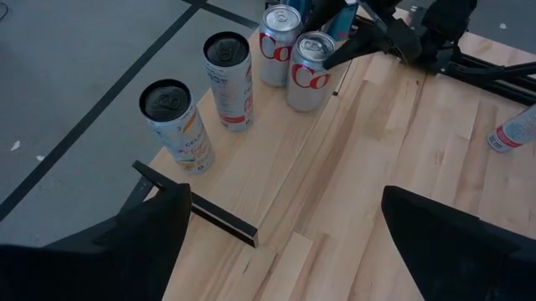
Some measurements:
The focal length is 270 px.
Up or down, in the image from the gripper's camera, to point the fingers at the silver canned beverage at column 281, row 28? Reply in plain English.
Go up.

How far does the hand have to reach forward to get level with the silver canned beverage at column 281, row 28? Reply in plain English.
I'd say 318 millimeters.

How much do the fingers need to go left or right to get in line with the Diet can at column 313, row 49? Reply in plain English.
49 millimeters to the right, approximately.

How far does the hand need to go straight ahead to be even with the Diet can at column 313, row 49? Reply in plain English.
301 millimeters ahead.

